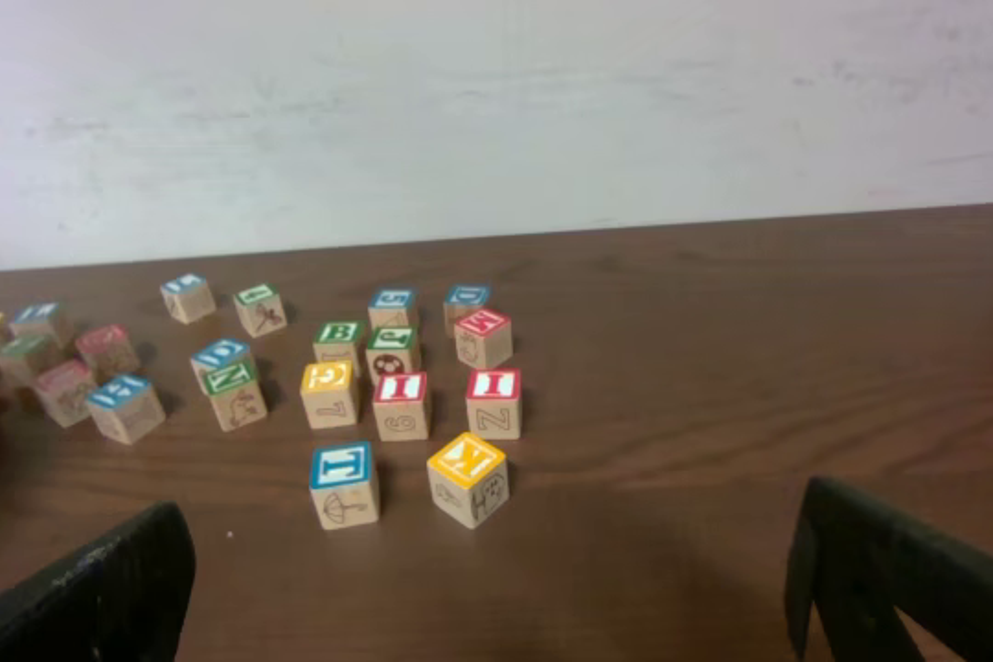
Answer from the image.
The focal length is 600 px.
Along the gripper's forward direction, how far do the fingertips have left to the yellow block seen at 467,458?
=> 17.8 cm
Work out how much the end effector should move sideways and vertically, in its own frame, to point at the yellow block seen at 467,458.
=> 0.7 cm to the left, then 11.6 cm down
